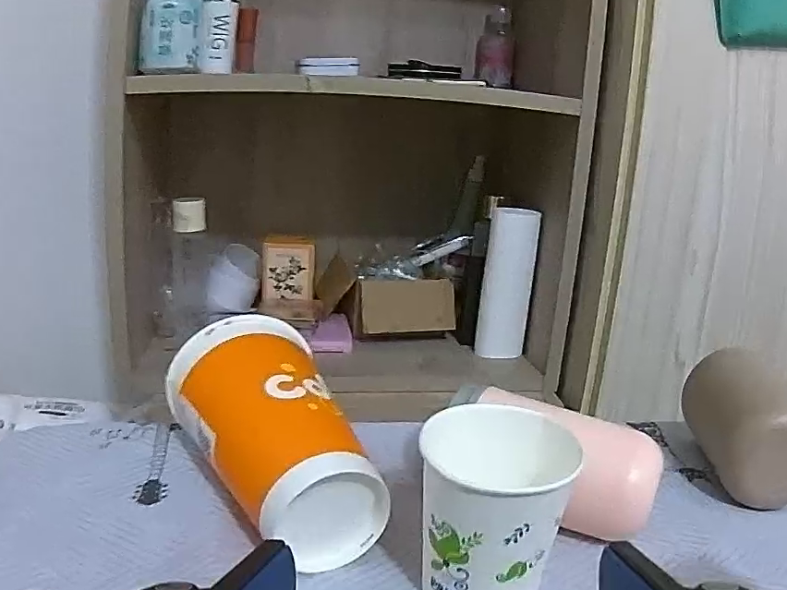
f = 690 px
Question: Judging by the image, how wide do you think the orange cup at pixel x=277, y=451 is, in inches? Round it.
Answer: approximately 3 in

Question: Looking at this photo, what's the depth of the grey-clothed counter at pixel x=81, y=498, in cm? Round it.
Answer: approximately 34 cm

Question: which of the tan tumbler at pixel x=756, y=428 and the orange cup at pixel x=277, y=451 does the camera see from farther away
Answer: the tan tumbler

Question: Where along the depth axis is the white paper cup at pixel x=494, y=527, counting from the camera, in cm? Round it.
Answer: approximately 26 cm

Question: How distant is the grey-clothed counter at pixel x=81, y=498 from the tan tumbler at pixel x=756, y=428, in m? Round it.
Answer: approximately 0.39 m

